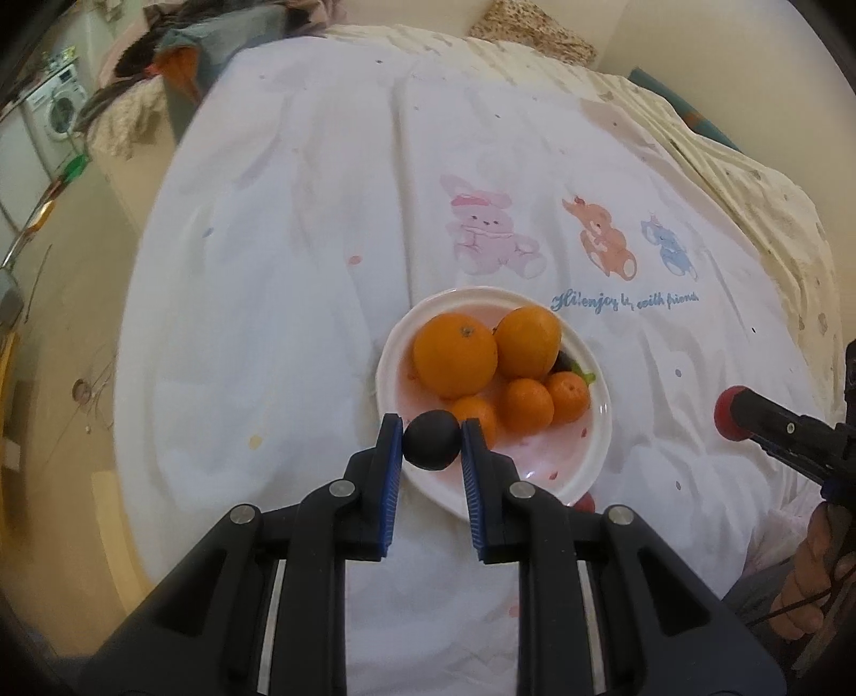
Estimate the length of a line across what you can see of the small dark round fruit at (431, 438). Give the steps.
Actual size ≈ 2.2 cm
Opposite edges: (431, 410), (431, 470)
Size in the image = 470 − 410 = 60 px
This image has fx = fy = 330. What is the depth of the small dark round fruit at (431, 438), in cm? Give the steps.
Depth = focal length × actual size ÷ size in the image = 330 × 2.2 ÷ 60 = 12.1 cm
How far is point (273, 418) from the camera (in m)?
0.198
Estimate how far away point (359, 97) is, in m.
0.404
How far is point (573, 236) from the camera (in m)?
0.360
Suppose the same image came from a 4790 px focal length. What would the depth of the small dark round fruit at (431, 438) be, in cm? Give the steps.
Depth = focal length × actual size ÷ size in the image = 4790 × 2.2 ÷ 60 = 175.6 cm
